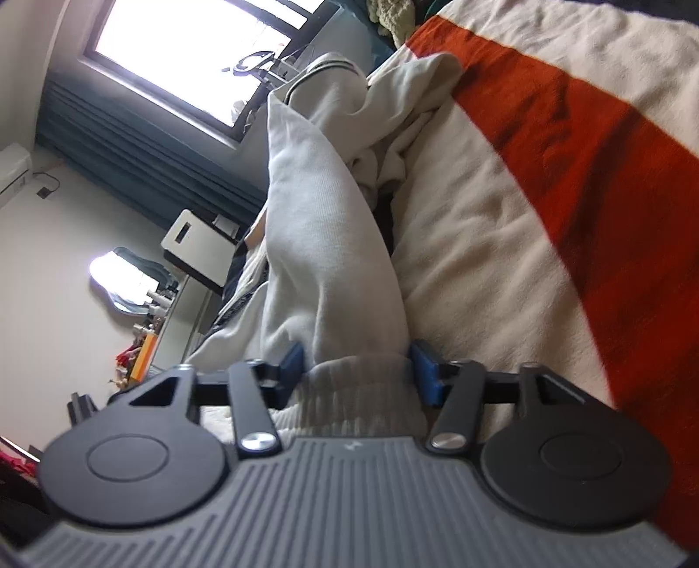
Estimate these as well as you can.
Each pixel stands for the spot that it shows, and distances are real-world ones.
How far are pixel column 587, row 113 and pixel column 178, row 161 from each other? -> 207 cm
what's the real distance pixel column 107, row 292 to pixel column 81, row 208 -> 72 cm
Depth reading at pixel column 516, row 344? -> 13 cm
